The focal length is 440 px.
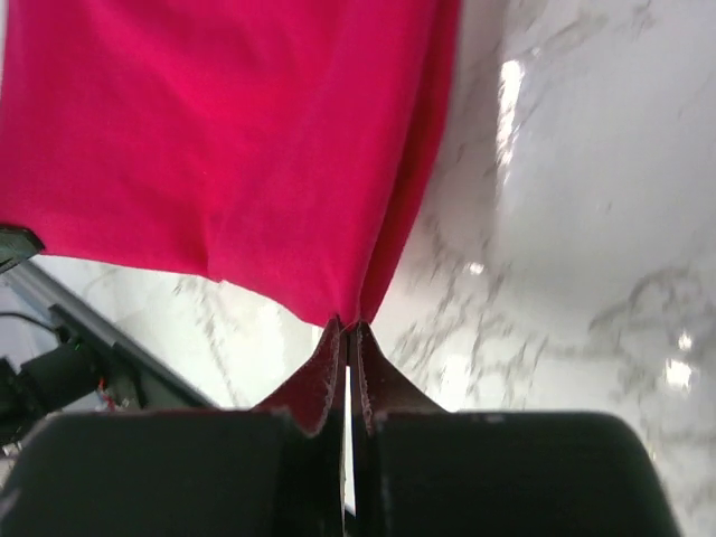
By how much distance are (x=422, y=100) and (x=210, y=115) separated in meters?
0.099

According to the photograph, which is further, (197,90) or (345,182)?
(197,90)

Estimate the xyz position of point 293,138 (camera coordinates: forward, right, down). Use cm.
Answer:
(17.6, -2.5, -5.3)

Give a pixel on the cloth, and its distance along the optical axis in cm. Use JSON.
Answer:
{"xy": [225, 134], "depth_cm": 19.4}

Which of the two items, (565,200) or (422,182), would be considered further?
(422,182)

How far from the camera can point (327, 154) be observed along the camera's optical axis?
6.55 inches

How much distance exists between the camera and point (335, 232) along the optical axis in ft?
0.559

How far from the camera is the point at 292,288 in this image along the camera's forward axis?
0.192 m

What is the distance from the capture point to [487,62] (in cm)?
13.4

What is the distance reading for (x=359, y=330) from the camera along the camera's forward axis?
5.12 inches

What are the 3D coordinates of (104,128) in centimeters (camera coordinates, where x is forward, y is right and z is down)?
(21.1, -12.3, -6.9)

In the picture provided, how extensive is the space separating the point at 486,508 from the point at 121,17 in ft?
0.771

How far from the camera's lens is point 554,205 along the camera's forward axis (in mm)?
137

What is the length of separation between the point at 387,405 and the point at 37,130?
0.230m

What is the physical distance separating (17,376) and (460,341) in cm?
46.8

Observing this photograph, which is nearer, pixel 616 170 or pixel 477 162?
pixel 616 170

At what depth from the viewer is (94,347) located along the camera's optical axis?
0.467m

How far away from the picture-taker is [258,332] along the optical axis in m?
0.271
